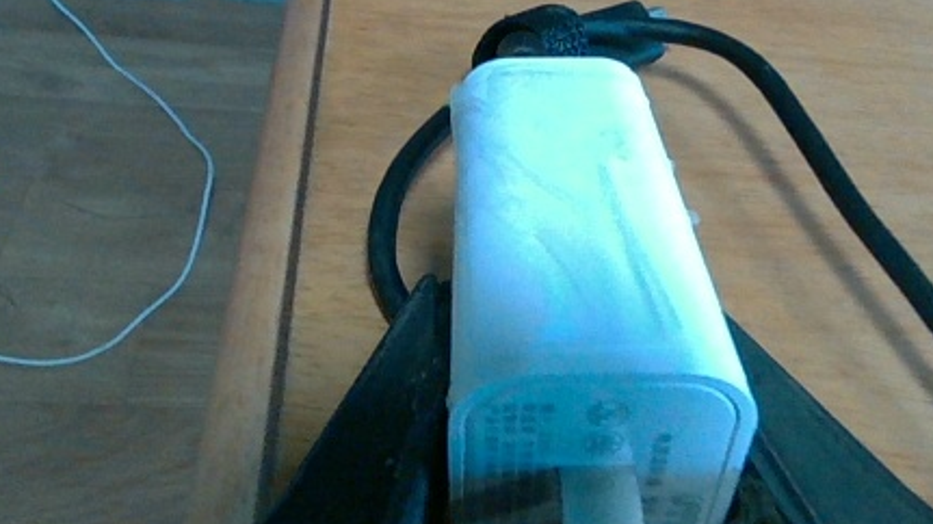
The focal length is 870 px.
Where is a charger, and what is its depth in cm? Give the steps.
Position in the image: (600, 401)
Endpoints: (453, 350), (735, 352)
Size in pixels = √((735 − 453)² + (352 − 350)²) = 282 px
Physical size ≈ 2.3 cm
Depth = focal length × physical size ÷ size in pixels = 870 × 2.3 ÷ 282 = 7.1 cm
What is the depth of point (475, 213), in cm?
8.6
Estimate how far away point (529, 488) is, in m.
0.072
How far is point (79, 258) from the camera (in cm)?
76.7
